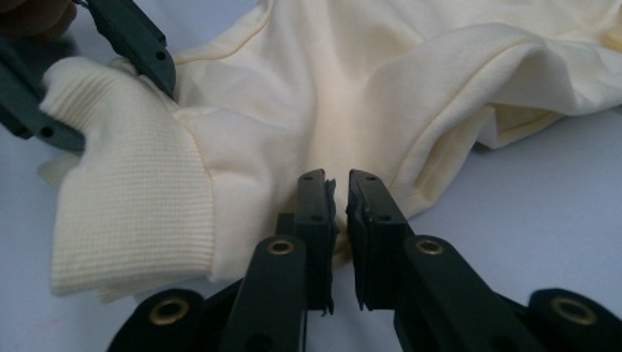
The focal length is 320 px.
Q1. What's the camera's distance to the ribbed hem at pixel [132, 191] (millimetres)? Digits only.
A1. 69

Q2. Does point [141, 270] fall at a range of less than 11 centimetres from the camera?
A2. yes

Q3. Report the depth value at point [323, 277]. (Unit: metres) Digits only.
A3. 0.070

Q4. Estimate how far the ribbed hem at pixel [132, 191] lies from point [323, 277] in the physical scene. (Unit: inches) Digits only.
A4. 1.8

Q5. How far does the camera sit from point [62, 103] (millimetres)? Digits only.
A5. 80

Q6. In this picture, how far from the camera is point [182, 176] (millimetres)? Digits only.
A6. 75

